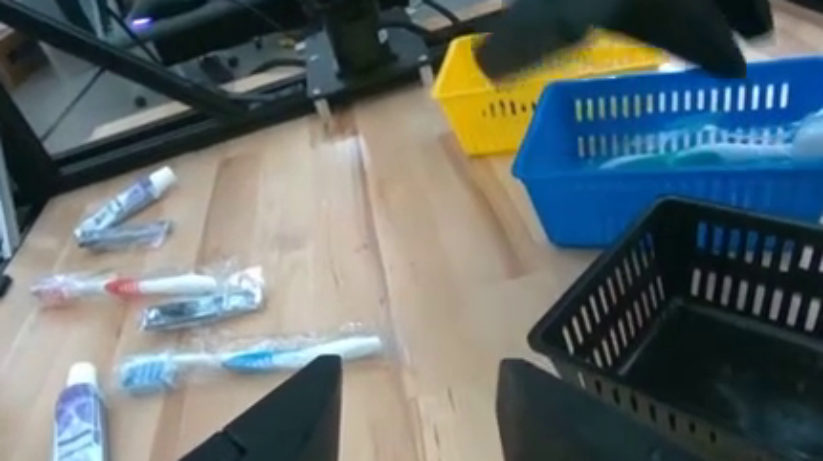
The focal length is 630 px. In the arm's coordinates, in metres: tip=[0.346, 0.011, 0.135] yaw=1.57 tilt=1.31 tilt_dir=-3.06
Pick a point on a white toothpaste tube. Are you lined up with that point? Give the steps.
White toothpaste tube: pixel (79, 439)
Where the gripper would land if lowered straight down: below the image
Error right in the image ≈ -0.212 m
Error up in the image ≈ 0.136 m
Image right, in the arm's axes = (cos(yaw), sin(yaw)) = (cos(1.57), sin(1.57)) = (0.001, 1.000)
Image up, in the arm's axes = (-sin(yaw), cos(yaw)) = (-1.000, 0.001)
Move = error right * image right + error up * image up = -0.212 * (0.001, 1.000) + 0.136 * (-1.000, 0.001) = (-0.136, -0.212) m
Target = tip + move = (0.346, 0.011) + (-0.136, -0.212) = (0.210, -0.201) m
Length of the move = sqrt((-0.136)^2 + (-0.212)^2) = 0.252 m
Lined up (within 0.02 m)? 0.252 >= 0.02, so no
